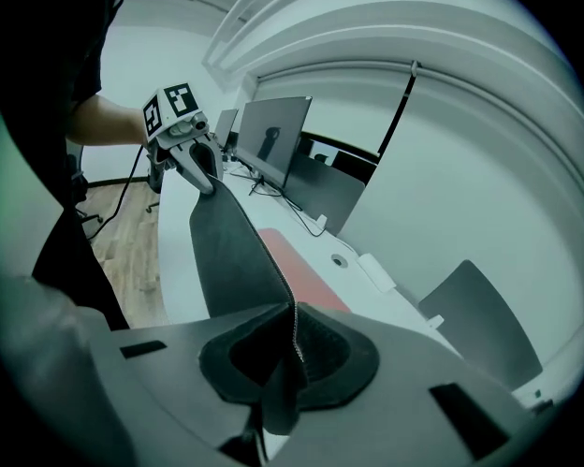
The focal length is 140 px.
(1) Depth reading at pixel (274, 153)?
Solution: approximately 0.567 metres
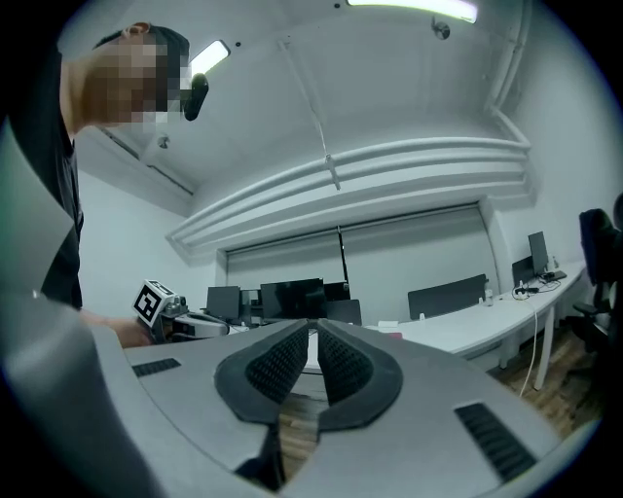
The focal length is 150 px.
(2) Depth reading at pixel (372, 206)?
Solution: approximately 1.384 metres
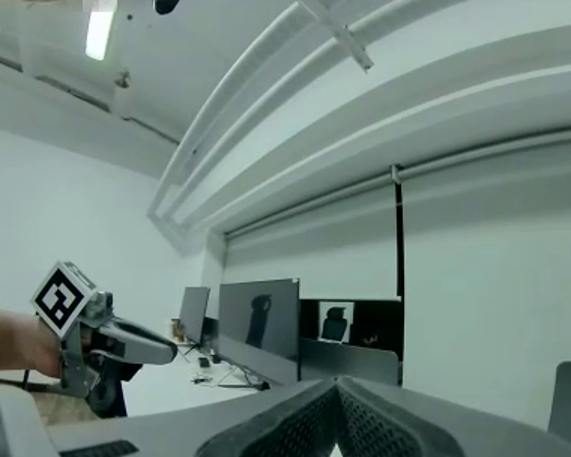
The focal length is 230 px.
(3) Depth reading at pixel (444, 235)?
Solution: approximately 0.749 metres
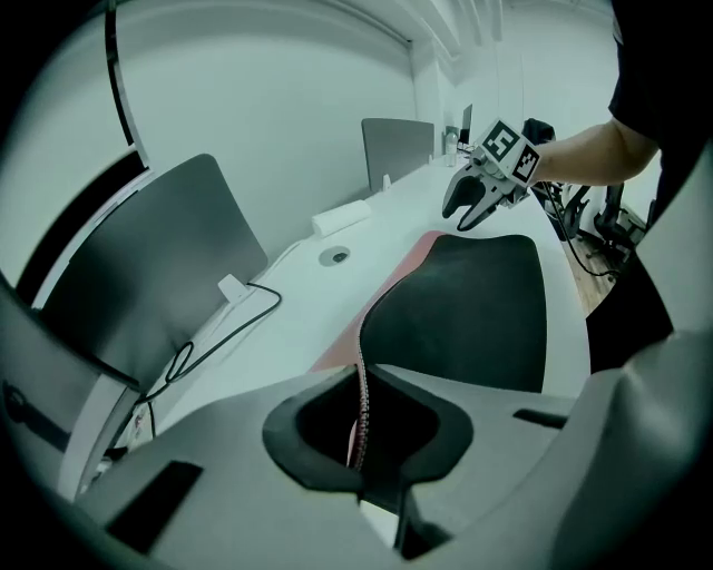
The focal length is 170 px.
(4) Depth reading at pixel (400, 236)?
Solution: approximately 0.358 metres
